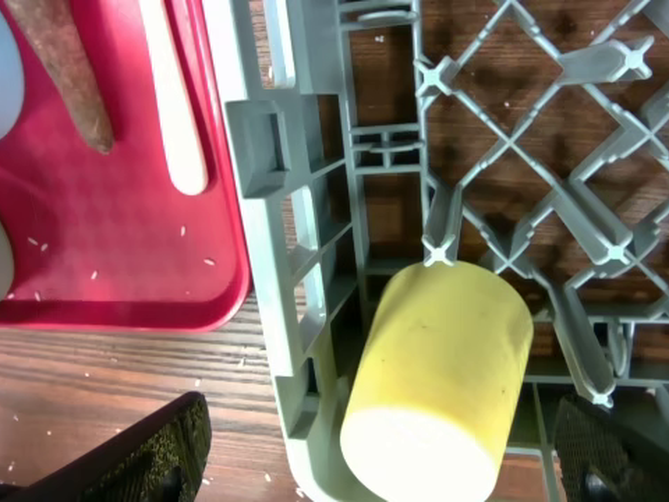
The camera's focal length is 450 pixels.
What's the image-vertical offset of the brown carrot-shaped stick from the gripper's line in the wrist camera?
The brown carrot-shaped stick is 76 millimeters up.
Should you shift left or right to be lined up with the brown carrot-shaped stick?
I'm going with left.
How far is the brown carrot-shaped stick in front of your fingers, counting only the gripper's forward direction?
165 millimeters ahead.
